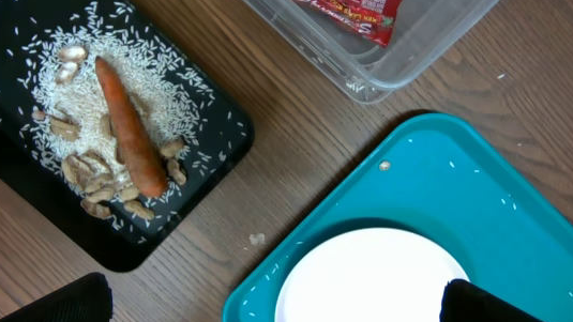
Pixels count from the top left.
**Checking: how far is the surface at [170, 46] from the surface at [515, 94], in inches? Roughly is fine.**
approx. 12 in

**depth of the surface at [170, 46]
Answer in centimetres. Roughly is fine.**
approx. 30 cm

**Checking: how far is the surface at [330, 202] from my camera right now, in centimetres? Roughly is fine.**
approx. 32 cm

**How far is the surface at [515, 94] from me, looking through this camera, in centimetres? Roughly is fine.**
approx. 31 cm

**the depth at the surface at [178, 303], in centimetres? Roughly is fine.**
approx. 35 cm

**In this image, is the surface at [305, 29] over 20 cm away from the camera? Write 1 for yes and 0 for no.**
1

